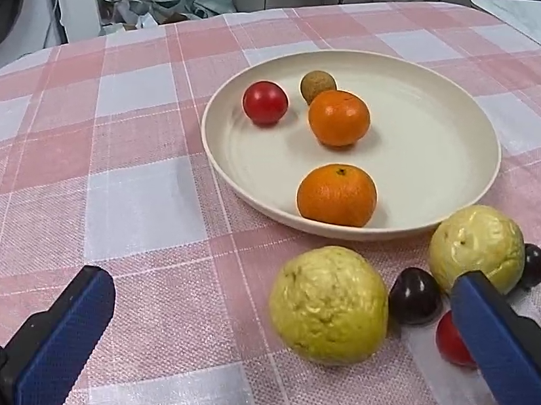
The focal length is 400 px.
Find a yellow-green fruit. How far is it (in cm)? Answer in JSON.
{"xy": [326, 297], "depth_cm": 13.9}
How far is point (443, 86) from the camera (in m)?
0.298
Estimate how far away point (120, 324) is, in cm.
17.2
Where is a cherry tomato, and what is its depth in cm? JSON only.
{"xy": [265, 101], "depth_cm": 27.3}
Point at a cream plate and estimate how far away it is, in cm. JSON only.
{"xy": [429, 152], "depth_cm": 26.8}
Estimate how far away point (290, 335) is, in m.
0.142
